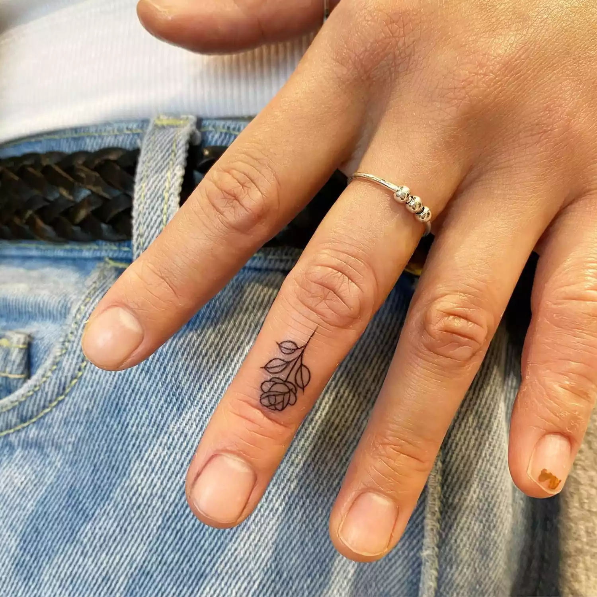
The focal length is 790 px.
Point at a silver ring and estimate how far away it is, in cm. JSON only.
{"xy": [402, 198], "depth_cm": 17.3}
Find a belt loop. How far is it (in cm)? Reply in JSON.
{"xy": [160, 176], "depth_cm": 18.9}
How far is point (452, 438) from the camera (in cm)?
18.4
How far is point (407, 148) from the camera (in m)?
0.176
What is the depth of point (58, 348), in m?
0.186
